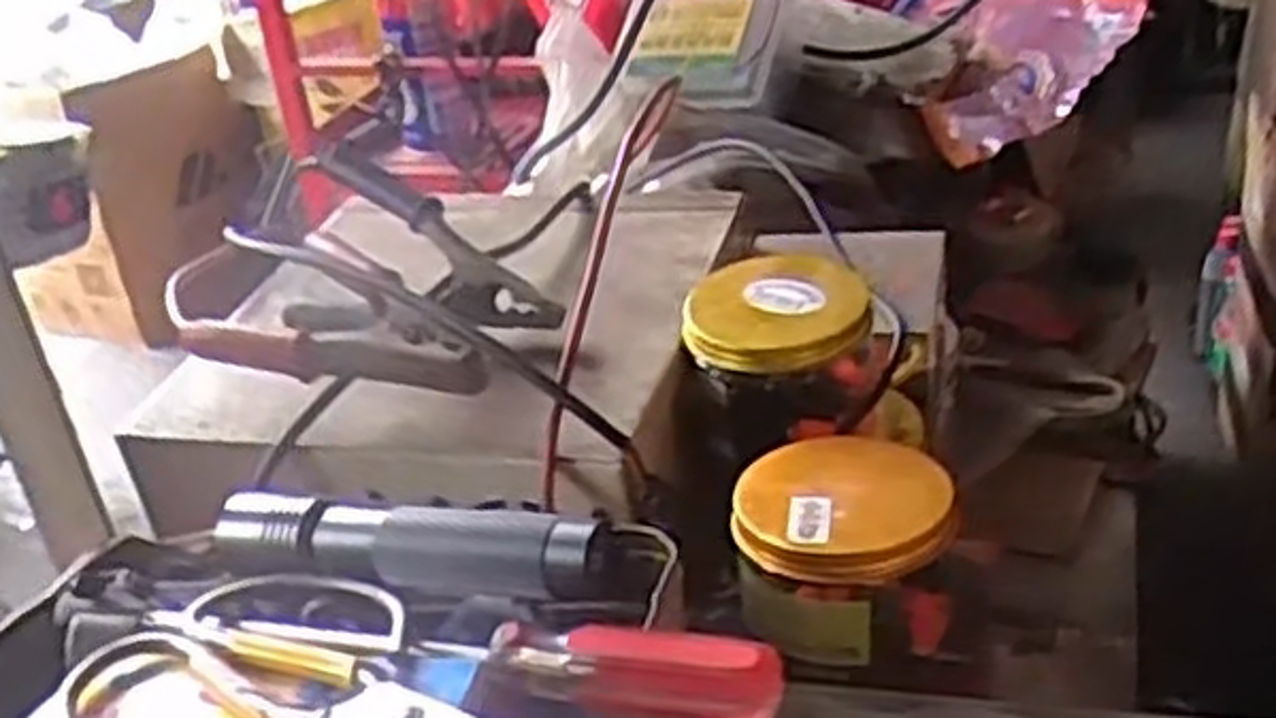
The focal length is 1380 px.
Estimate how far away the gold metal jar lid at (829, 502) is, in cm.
53.1
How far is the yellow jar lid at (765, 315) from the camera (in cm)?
61.6
